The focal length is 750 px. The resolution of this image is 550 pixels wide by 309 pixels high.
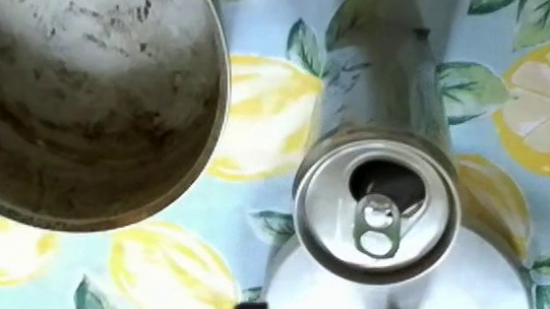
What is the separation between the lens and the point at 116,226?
1.193 feet

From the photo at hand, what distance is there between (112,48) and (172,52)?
0.099ft

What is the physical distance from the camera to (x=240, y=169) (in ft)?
1.34

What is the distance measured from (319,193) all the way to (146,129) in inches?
7.18

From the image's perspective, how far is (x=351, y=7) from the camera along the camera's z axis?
36.7 centimetres

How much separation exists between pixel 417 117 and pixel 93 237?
0.25m

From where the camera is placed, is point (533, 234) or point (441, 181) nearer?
point (441, 181)

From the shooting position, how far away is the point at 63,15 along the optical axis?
385mm

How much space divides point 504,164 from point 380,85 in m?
0.14

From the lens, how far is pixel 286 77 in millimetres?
384

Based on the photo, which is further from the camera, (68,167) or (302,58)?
(68,167)

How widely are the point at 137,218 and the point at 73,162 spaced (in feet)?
0.23

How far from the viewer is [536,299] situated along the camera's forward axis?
415 mm

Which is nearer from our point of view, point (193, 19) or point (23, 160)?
point (193, 19)

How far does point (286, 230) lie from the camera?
1.373ft

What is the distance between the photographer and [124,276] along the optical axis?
446 millimetres

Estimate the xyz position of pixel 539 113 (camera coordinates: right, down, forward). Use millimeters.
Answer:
(134, -21, 374)

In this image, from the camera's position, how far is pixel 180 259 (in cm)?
43.6

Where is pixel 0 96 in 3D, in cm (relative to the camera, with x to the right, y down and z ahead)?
(-14.2, -2.9, 40.7)

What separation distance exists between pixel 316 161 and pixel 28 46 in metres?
0.22

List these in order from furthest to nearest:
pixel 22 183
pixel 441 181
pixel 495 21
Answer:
1. pixel 22 183
2. pixel 495 21
3. pixel 441 181

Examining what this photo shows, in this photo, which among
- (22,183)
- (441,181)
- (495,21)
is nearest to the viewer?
(441,181)

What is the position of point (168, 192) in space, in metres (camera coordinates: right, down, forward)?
(-0.050, 0.019, 0.358)
